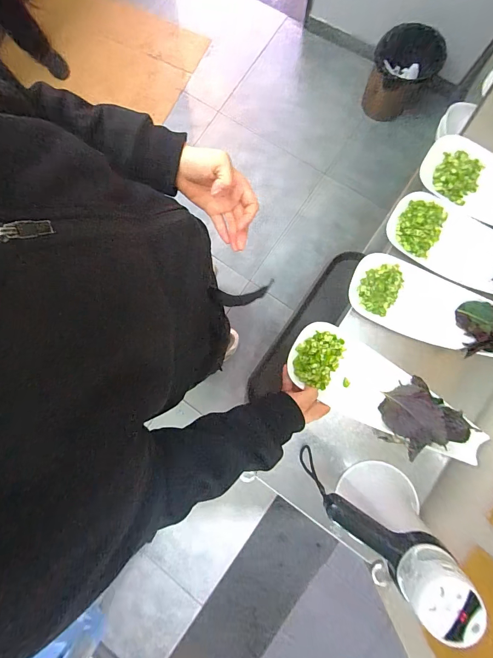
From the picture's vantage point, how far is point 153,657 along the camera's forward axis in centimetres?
137.2

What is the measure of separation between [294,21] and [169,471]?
2.012 meters

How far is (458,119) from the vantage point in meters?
0.852

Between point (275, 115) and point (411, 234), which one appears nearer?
point (411, 234)

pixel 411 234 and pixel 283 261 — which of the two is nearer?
pixel 411 234

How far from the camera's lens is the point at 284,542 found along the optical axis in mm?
1372

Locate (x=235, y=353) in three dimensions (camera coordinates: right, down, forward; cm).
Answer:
(-5.4, 8.3, 140.8)

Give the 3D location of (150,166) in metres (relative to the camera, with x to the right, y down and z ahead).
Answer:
(-0.130, -0.221, 0.403)

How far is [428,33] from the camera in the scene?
1.202 meters

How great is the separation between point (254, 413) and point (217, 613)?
4.132 ft

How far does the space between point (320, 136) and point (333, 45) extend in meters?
0.440

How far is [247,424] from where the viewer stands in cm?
51.0

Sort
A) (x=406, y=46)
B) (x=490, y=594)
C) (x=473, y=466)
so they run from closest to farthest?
1. (x=490, y=594)
2. (x=473, y=466)
3. (x=406, y=46)

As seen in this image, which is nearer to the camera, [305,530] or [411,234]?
[411,234]

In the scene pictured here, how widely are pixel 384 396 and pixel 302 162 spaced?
1.233m

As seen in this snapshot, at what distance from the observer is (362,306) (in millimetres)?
626

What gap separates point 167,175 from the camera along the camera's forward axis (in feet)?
1.350

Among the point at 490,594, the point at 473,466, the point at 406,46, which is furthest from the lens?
the point at 406,46

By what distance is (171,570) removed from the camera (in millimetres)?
1399

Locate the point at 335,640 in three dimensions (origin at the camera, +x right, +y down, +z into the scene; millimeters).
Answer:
(301, 1075, 1349)

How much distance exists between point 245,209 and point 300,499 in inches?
20.64

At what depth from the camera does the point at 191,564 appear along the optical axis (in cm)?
139.2

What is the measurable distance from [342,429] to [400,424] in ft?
0.329
